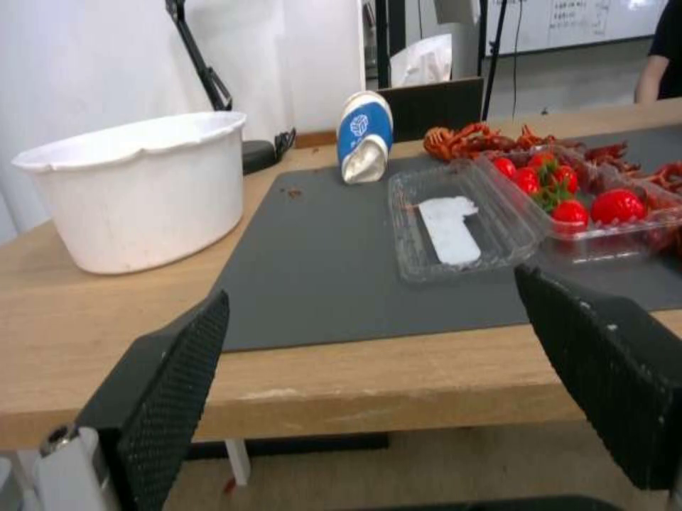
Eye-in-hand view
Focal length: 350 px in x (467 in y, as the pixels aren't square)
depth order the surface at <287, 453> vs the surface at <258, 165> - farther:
The surface at <287, 453>
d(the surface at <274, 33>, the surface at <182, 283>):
0.571 meters
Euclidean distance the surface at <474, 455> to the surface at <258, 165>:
0.910 meters
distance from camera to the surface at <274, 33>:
0.744 meters
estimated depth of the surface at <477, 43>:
2.472 meters
